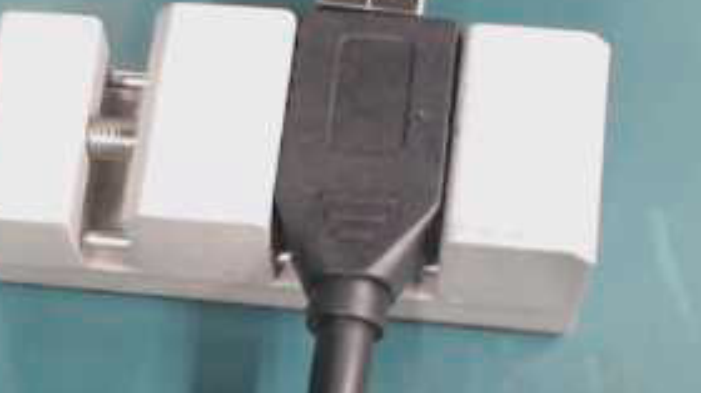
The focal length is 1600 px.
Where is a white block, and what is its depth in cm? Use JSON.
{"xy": [21, 211], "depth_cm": 16.1}
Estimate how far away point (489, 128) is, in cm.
15.1
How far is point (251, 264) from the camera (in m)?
0.161
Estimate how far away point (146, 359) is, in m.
0.174
